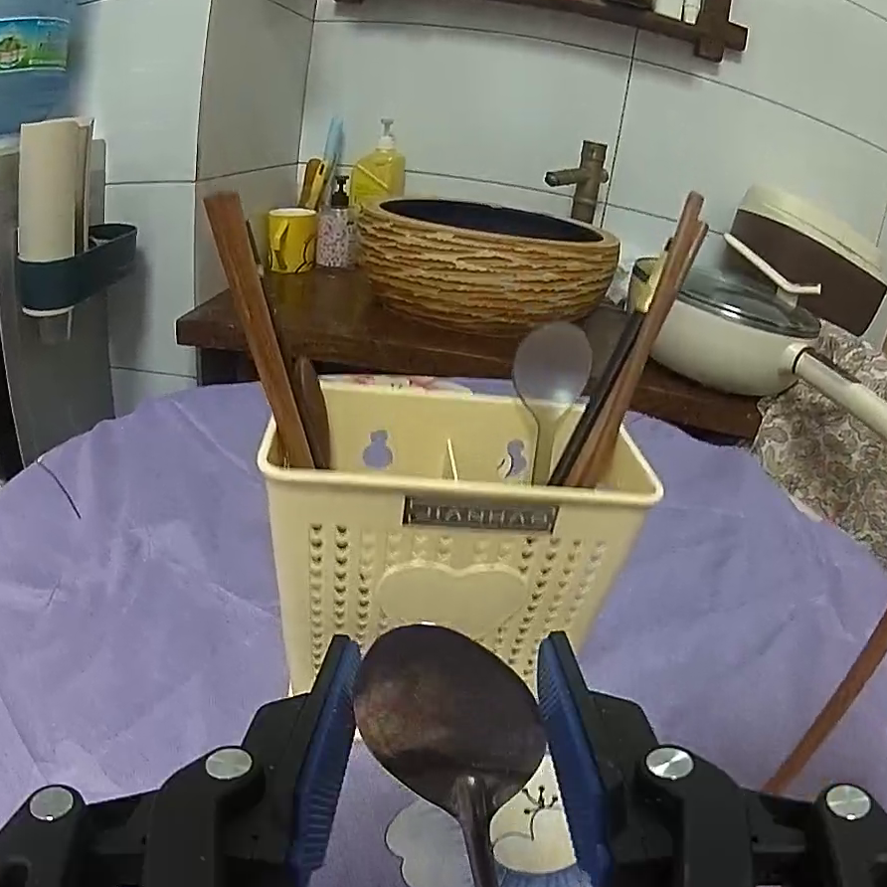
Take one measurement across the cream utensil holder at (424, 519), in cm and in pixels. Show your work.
Real size ≈ 13.1 cm
Edges: (272, 537), (641, 523)
Size in pixels = √((641 − 272)² + (537 − 523)²) = 369 px
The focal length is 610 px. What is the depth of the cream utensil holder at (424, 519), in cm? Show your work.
Depth = focal length × real size / size in pixels = 610 × 13.1 / 369 = 21.7 cm
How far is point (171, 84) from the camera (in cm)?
61.8
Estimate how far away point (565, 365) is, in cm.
24.6
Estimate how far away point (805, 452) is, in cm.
73.4
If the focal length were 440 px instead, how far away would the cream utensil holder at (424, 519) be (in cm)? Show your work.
Depth = focal length × real size / size in pixels = 440 × 13.1 / 369 = 15.6 cm
